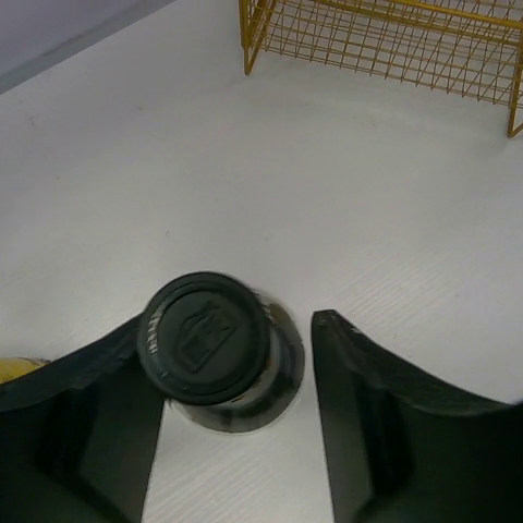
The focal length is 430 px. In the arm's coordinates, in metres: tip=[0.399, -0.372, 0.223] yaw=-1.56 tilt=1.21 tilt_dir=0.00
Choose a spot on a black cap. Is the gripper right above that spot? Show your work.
Black cap: pixel (205, 338)
Spot straight below the gripper: (240, 316)
Offset right in the image ≈ -0.007 m
Offset up in the image ≈ -0.016 m
Image right, in the arm's axes = (cos(yaw), sin(yaw)) = (cos(-1.56), sin(-1.56)) = (0.011, -1.000)
Image up, in the arm's axes = (-sin(yaw), cos(yaw)) = (1.000, 0.011)
Move = offset right × image right + offset up × image up = -0.007 × (0.011, -1.000) + (-0.016) × (1.000, 0.011) = (-0.016, 0.007) m
Goal = tip + move = (0.399, -0.372) + (-0.016, 0.007) = (0.383, -0.365) m
Distance to move = √((-0.016)² + 0.007²) = 0.017 m
Lined up (within 0.02 m)? 0.017 < 0.02, so yes
